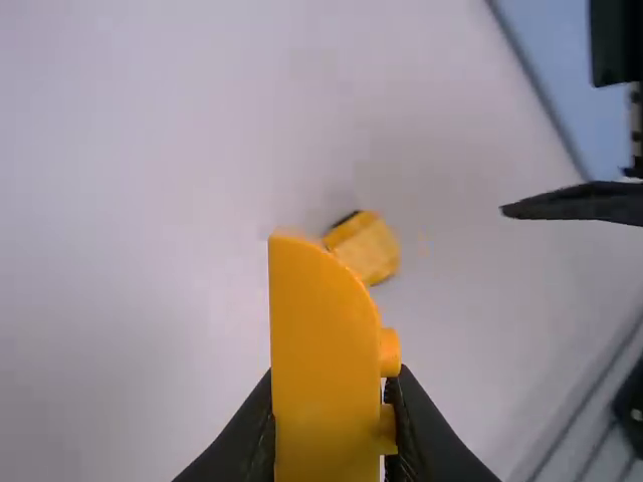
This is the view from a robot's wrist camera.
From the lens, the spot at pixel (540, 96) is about 51.6 cm away.
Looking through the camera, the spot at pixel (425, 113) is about 41.6 cm away.
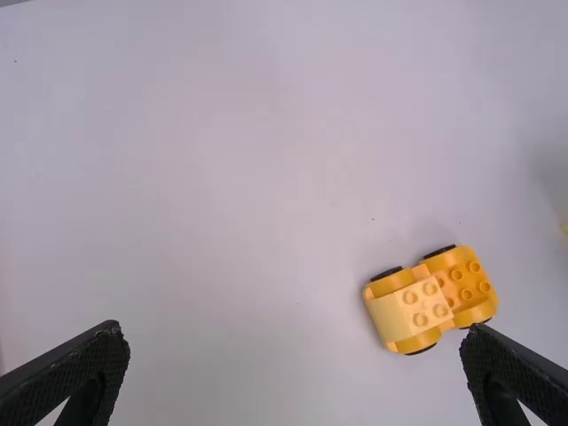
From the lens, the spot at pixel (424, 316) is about 23.5 cm away.
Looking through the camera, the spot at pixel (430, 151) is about 31.3 cm away.
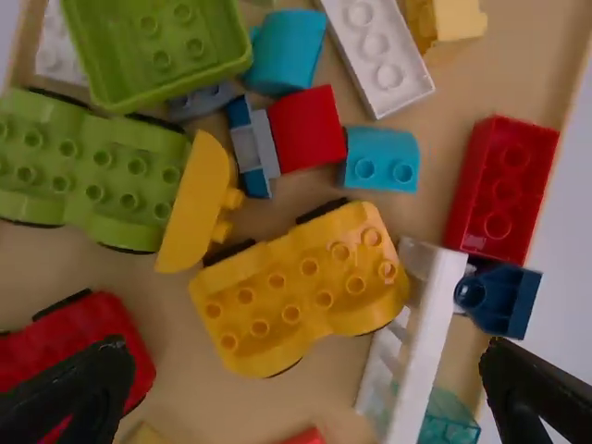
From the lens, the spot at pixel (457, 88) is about 18.4 cm away.
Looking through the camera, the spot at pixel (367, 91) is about 17.3 cm away.
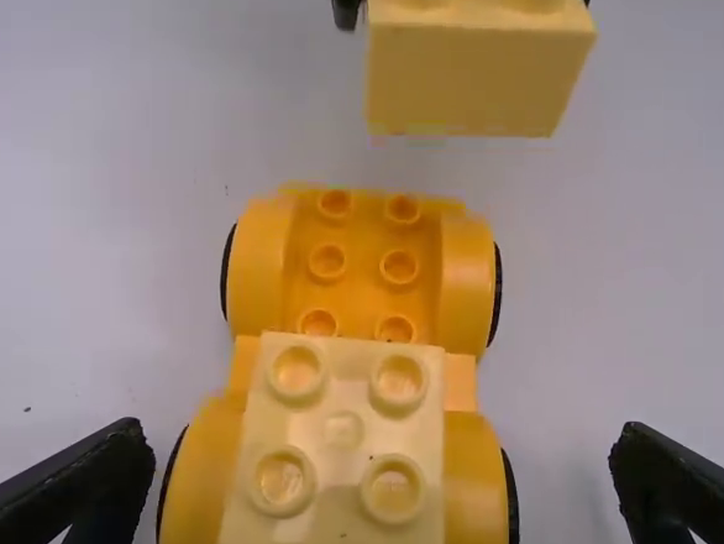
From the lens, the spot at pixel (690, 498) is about 7.1 cm away.
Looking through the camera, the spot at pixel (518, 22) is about 6.5 cm away.
